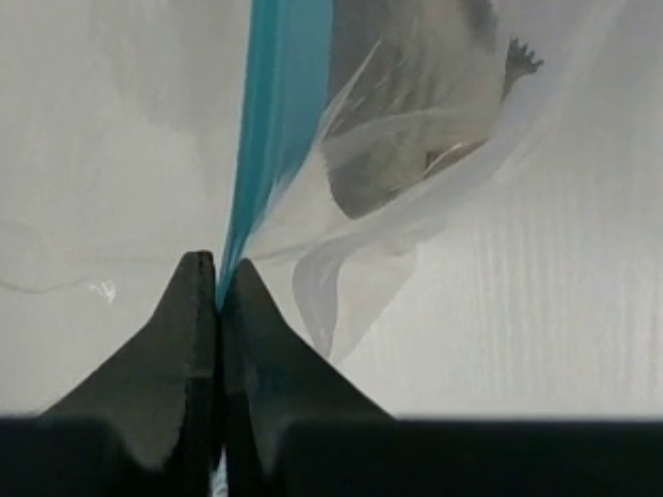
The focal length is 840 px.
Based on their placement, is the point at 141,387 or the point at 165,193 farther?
the point at 165,193

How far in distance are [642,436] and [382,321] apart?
1.043 feet

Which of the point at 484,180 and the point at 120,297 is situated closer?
the point at 484,180

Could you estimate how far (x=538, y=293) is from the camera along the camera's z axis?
32.9 cm

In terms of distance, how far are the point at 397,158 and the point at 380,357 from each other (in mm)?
93

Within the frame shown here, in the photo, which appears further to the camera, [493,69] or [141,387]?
[493,69]

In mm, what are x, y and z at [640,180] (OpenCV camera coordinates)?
(107, -25, 306)

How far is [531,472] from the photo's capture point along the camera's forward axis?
3.5 centimetres

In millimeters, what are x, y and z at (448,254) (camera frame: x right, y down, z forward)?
(45, 2, 337)

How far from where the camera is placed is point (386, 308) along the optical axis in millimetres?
352

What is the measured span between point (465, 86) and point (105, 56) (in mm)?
157

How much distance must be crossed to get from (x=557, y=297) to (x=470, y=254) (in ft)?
0.115

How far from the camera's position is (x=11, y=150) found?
1.265 ft

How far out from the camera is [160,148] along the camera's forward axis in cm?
35.6

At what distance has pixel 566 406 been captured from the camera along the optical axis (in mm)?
338

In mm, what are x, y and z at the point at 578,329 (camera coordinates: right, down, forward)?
(91, 29, 328)

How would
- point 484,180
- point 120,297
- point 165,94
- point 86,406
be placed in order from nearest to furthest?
1. point 86,406
2. point 484,180
3. point 165,94
4. point 120,297

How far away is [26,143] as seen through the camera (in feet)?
1.252

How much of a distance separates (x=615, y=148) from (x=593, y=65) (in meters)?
0.030

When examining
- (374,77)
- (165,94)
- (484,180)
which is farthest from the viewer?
(165,94)

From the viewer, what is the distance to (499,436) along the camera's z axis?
0.119 ft

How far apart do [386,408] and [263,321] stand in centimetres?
26.1

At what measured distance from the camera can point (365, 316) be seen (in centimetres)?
35.2
